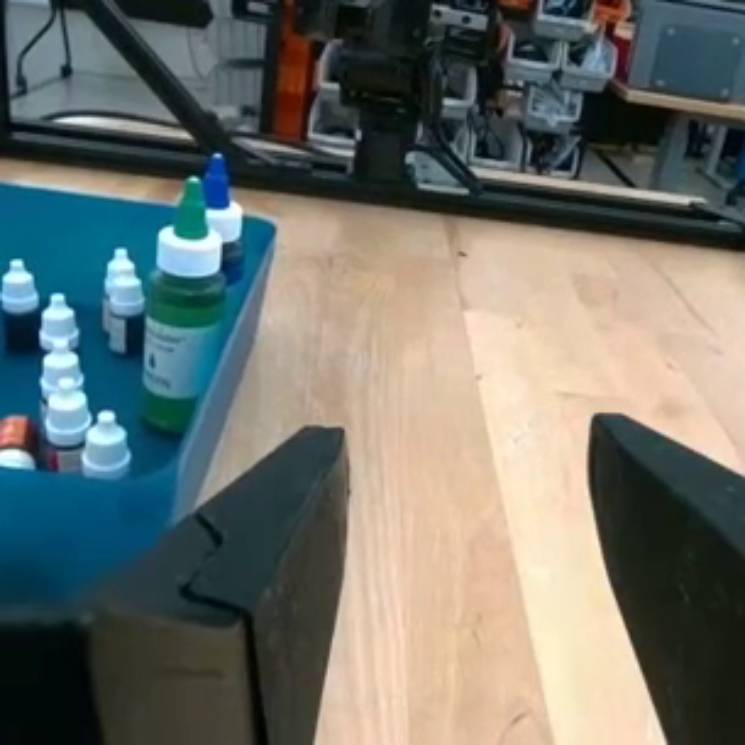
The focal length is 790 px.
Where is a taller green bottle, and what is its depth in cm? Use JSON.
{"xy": [186, 289], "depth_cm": 34.3}
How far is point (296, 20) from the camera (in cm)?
53.1
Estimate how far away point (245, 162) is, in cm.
71.7
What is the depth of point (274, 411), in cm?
39.9
